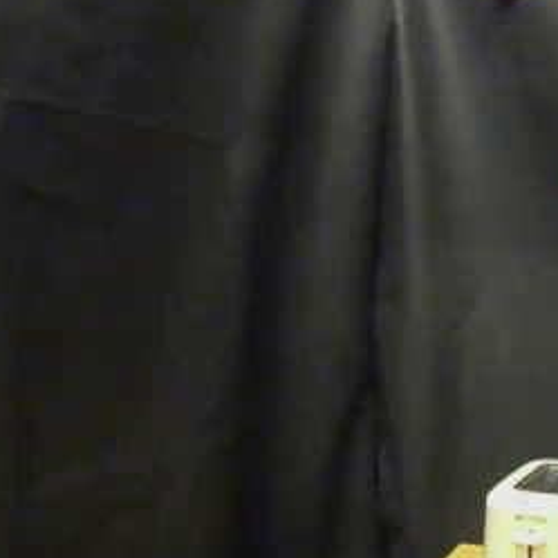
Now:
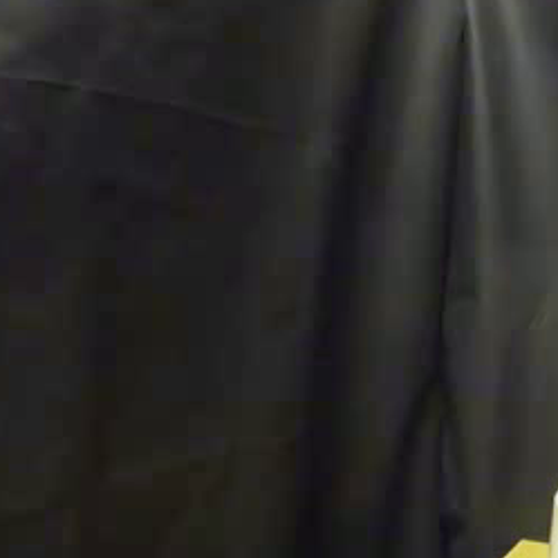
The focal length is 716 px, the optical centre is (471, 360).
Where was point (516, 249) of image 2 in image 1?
[444, 251]
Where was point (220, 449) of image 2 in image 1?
[149, 456]
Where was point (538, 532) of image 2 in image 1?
[474, 533]
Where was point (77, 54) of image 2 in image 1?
[1, 62]
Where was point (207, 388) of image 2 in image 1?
[133, 395]
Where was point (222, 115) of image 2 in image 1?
[146, 120]
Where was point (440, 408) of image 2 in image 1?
[372, 412]
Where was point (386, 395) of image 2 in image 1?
[316, 399]
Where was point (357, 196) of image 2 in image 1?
[282, 199]
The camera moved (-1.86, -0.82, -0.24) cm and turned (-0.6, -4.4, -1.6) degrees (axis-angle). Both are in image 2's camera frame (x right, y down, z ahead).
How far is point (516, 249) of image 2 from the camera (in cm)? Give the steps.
Same point in image 1: (444, 251)
Lens distortion: too large to triangulate
Estimated depth ≈ 94.3 cm
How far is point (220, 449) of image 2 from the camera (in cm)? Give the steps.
Same point in image 1: (149, 456)
Lens distortion: too large to triangulate
Estimated depth ≈ 65.0 cm
